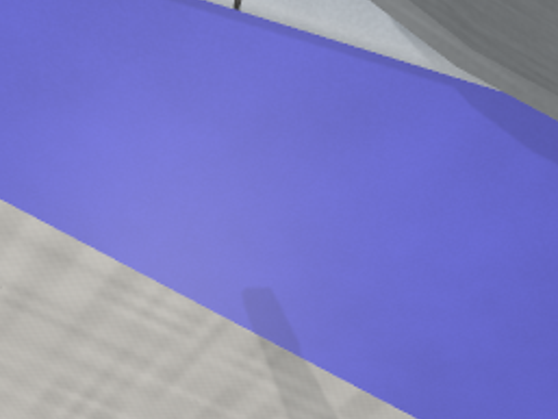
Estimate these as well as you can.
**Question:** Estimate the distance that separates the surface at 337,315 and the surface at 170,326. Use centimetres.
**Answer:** 4.2 centimetres or so.

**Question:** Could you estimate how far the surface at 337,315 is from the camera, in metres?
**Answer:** 0.236 metres.

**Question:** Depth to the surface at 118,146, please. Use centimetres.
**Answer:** Roughly 20.9 centimetres from the viewpoint.

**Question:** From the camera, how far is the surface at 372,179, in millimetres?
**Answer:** 205 millimetres from the camera.

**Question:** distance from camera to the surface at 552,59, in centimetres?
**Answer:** About 11.5 centimetres.

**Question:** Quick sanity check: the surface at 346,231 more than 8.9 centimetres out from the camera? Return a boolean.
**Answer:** True

